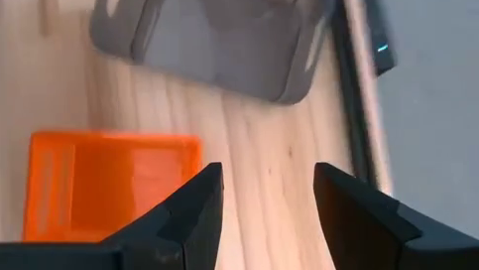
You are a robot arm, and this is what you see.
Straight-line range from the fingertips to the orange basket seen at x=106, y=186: 29.0 centimetres.
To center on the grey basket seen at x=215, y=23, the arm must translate left.
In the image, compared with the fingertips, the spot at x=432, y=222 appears lower.
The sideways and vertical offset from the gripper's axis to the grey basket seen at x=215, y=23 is 4.1 centimetres left and 2.7 centimetres up.
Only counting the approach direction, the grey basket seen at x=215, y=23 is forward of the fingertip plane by 29.2 centimetres.
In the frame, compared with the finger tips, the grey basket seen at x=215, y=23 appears higher.
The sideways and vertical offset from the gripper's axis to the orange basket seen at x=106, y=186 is 15.6 centimetres left and 13.4 centimetres down.
